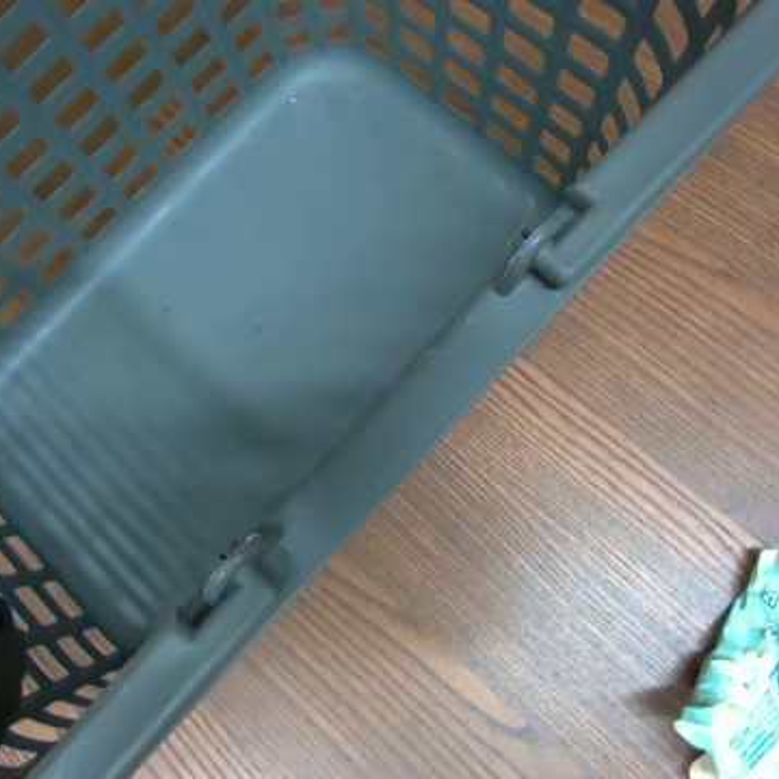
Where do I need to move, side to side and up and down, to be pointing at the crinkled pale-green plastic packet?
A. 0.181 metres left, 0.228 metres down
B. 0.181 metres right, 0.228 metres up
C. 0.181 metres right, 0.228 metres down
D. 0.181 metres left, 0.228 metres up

C.

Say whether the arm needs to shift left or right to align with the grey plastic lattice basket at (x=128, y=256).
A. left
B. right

A.

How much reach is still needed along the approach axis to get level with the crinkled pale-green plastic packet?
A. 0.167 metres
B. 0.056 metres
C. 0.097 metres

A.

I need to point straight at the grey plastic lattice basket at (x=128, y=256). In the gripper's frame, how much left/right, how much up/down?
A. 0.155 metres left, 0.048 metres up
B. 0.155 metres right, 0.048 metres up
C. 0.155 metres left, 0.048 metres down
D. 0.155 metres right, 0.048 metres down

C.

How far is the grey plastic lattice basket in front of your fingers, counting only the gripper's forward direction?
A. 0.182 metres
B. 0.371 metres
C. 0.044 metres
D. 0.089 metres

B.

